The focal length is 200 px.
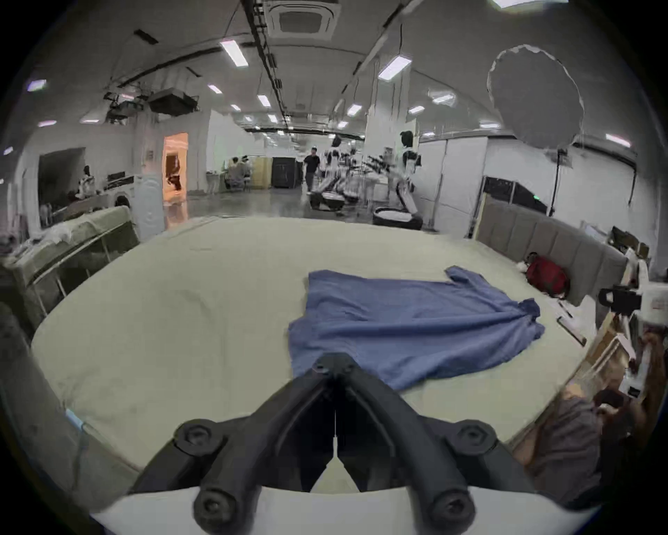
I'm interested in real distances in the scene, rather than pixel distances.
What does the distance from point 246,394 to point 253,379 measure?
0.03 metres

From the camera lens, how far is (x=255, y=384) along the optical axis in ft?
0.70

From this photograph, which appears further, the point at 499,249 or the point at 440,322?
the point at 499,249

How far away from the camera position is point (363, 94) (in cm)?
520.3

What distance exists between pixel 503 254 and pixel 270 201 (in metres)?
4.84

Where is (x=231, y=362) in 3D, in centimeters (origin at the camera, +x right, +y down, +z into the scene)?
(-14.5, 13.4, 23.6)

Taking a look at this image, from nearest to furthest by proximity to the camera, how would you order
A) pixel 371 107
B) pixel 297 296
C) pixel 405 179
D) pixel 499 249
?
pixel 297 296 < pixel 499 249 < pixel 405 179 < pixel 371 107

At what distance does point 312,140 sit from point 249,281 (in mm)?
8247

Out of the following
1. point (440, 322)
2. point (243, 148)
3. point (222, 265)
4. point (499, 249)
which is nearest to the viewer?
point (440, 322)

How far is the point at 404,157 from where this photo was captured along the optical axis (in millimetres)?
2274

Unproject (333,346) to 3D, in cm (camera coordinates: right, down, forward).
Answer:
(-0.2, 11.7, 28.3)

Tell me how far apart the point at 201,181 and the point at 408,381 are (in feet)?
24.51

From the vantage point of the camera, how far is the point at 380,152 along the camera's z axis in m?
5.23

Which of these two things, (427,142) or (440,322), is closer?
(440,322)

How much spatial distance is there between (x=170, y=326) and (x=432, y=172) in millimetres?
4206

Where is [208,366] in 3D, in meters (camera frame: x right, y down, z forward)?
(-0.177, 0.138, 0.220)

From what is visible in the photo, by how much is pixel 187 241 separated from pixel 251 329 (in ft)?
1.91

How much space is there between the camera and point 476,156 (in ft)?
6.92

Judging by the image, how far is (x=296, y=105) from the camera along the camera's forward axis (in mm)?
6267

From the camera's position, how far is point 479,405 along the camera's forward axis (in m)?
0.19

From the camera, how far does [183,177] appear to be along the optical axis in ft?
16.82

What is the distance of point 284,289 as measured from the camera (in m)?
0.43

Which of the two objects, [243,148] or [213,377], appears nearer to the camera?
[213,377]
